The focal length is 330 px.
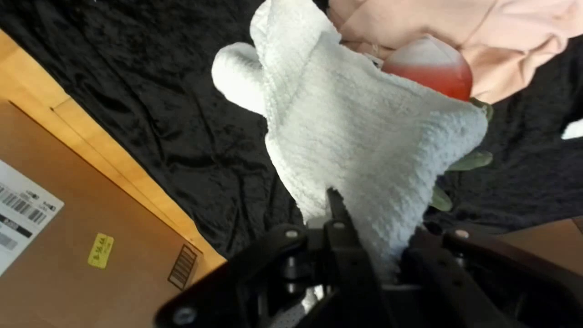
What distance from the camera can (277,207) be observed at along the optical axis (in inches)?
20.80

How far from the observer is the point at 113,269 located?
1.606 ft

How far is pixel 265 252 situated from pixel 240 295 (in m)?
0.019

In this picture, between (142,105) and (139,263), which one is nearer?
(142,105)

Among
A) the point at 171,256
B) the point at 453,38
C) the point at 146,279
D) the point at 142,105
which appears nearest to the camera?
the point at 453,38

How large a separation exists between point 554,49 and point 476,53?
0.202 ft

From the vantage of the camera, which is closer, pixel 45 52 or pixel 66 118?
pixel 45 52

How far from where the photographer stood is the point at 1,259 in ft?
1.277

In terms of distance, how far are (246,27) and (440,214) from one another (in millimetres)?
367

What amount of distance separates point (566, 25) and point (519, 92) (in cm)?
9.5

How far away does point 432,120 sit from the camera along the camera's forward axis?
0.134 m

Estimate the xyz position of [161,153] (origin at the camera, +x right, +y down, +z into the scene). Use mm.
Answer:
(-195, -18, 494)

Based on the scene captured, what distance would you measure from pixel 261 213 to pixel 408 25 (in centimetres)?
35.7

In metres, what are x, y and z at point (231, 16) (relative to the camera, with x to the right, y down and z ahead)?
(-0.067, -0.161, 0.359)

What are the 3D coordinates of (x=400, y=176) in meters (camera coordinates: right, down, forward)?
(0.040, 0.004, 0.126)

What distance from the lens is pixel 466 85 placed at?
0.263 metres

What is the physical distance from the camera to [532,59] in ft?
0.982

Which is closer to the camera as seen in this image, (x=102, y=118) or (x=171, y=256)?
(x=102, y=118)

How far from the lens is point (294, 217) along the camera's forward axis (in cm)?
53.7

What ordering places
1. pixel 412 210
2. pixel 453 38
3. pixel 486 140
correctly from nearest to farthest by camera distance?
pixel 412 210, pixel 453 38, pixel 486 140

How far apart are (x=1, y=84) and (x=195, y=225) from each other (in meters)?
0.343

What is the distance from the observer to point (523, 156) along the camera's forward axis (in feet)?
1.364

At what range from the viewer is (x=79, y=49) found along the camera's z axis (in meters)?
0.406
